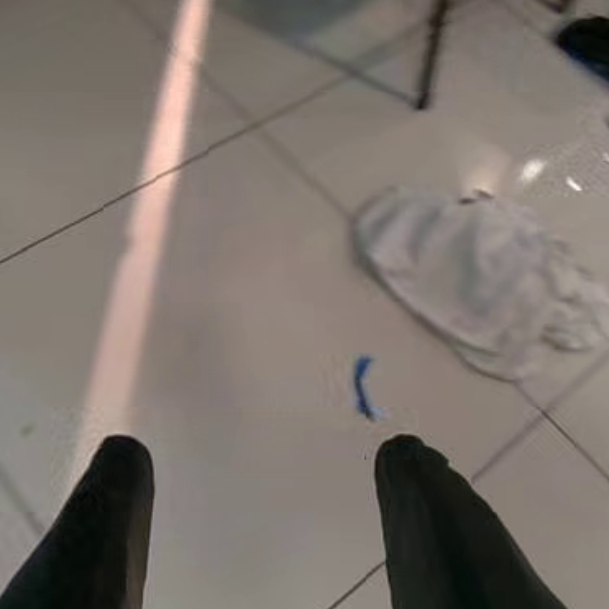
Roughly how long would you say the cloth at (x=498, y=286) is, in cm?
Roughly 31.0 centimeters

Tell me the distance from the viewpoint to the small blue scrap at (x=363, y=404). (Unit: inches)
Roughly 31.7 inches

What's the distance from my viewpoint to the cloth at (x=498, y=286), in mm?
Roughly 844 millimeters

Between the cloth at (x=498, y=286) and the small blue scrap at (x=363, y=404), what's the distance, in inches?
Roughly 9.4 inches

